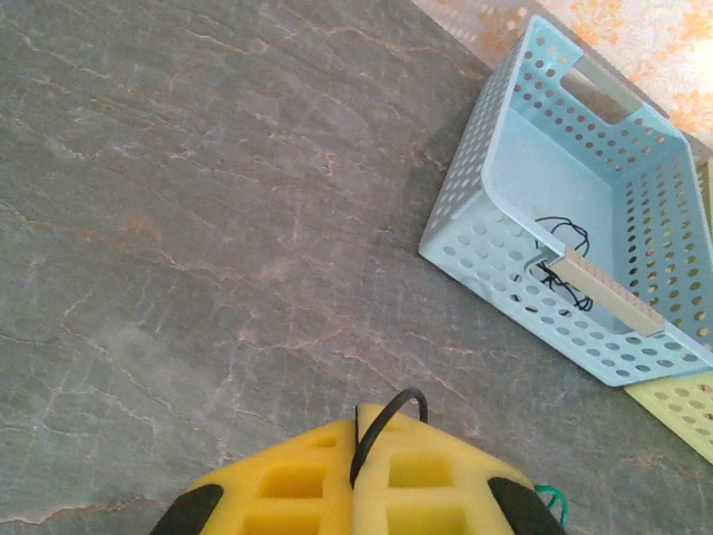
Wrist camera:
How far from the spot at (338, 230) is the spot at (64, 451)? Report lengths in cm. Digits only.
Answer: 18.8
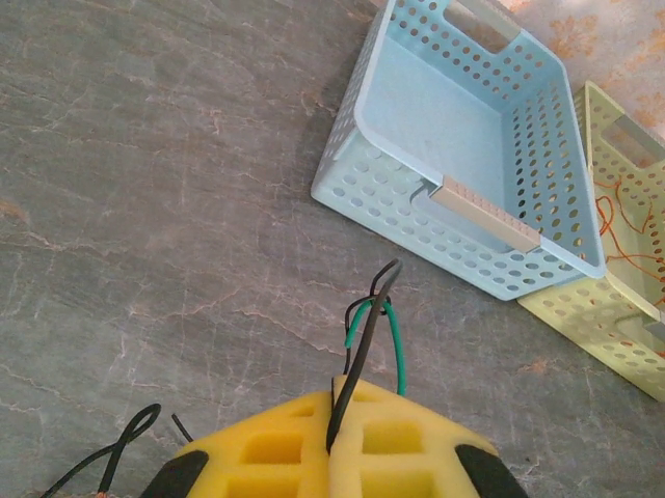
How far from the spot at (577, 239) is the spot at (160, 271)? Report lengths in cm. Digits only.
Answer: 29.9
